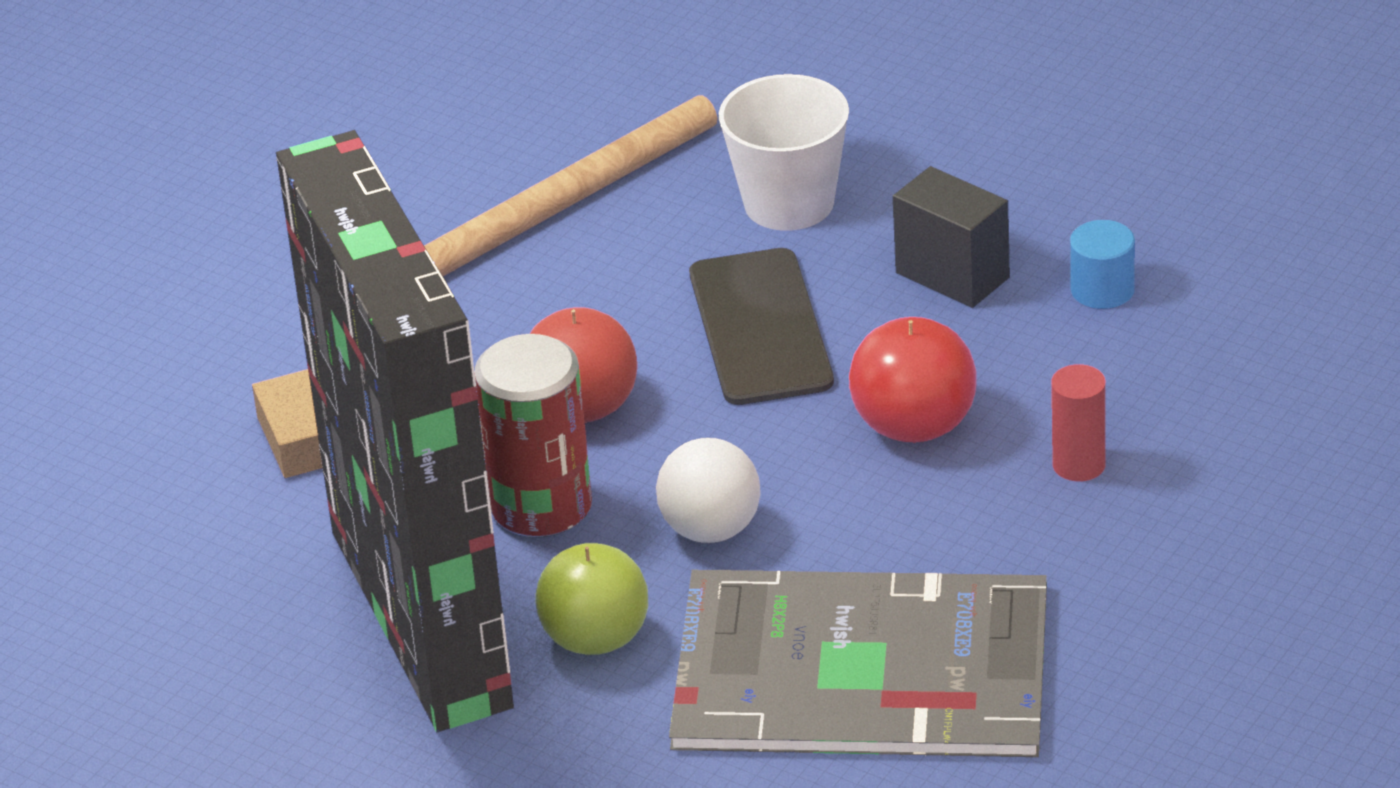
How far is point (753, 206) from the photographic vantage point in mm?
3141

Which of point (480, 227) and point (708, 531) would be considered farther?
point (480, 227)

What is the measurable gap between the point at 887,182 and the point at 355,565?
53.3cm

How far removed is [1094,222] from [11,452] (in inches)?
29.33

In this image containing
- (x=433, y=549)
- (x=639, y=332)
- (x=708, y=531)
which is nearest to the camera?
(x=433, y=549)

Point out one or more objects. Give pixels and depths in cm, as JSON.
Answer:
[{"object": "box", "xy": [951, 236], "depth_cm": 303.8}, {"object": "book", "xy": [861, 663], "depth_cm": 278.4}]

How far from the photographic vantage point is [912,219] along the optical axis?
3056 millimetres

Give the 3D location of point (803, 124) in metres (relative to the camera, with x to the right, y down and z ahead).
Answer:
(0.073, -0.189, 3.166)

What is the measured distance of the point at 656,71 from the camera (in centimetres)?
330.2

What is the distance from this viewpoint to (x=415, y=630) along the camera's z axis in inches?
107.97

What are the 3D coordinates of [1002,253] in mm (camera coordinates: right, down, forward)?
(206, -96, 3067)

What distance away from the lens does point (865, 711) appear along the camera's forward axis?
275.1cm

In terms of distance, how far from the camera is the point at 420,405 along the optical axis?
2.615m

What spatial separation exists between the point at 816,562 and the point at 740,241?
1.123 ft

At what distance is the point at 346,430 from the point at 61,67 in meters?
0.689

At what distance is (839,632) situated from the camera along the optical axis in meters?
2.807

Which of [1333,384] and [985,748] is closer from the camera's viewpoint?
[985,748]

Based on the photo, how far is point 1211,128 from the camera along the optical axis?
3.207 m
